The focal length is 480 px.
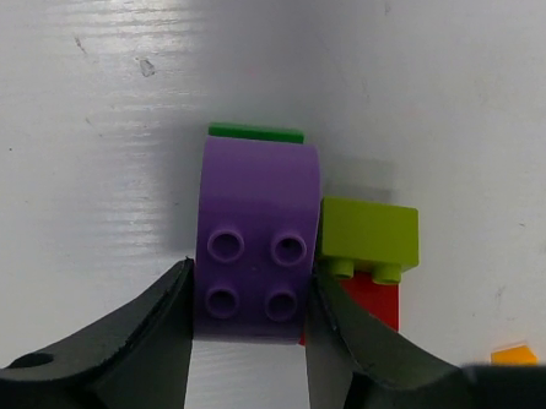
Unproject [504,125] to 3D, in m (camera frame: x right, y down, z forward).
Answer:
(0.083, -0.028, 0.173)

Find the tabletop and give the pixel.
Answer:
(25,102)

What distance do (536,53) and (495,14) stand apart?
0.069 ft

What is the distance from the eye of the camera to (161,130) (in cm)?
16.3

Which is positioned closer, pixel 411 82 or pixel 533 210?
pixel 411 82

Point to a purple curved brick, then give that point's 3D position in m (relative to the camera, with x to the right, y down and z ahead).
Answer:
(257, 229), at (-0.004, 0.007, 0.125)

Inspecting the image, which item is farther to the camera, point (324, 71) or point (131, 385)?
point (324, 71)

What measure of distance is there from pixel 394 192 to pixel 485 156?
1.40 inches

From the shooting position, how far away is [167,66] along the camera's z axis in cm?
15.6

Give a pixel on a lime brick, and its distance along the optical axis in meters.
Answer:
[369, 233], 0.152 meters

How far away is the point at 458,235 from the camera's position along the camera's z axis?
18.7 cm

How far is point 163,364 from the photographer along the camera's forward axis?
9.5 centimetres

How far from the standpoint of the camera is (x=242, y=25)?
0.505 feet

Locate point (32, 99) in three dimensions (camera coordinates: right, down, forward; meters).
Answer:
(-0.079, -0.034, 0.156)

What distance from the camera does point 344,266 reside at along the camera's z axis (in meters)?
0.151

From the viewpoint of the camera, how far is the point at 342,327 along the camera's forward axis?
3.64 inches

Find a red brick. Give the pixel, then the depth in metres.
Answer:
[376,300], 0.158 metres

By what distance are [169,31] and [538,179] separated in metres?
0.144

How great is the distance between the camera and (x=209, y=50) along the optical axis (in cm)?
15.6

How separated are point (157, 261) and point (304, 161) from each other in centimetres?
7.8

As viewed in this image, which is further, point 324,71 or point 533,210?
point 533,210
